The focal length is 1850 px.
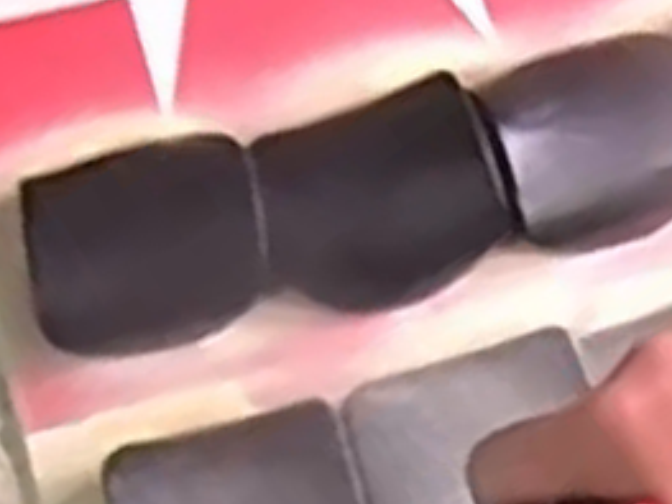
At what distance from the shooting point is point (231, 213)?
0.73 metres

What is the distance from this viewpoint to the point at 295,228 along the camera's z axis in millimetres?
737

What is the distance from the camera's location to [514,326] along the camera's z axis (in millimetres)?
748

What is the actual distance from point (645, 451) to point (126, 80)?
36.9 centimetres

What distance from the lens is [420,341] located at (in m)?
0.75

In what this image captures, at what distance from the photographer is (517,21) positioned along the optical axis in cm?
81.9

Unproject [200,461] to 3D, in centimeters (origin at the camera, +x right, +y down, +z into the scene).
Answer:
(-5.0, 7.8, 68.7)

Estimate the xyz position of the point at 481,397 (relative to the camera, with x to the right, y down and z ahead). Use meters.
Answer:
(0.054, 0.055, 0.710)

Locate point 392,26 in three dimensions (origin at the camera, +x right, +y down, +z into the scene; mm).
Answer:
(24, -97, 810)

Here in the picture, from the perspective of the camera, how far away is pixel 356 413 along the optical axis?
70.7 cm

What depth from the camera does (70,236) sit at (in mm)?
717

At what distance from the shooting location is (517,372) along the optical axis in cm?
71.9

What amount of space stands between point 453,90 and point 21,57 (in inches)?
7.31

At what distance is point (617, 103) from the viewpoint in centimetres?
76.3
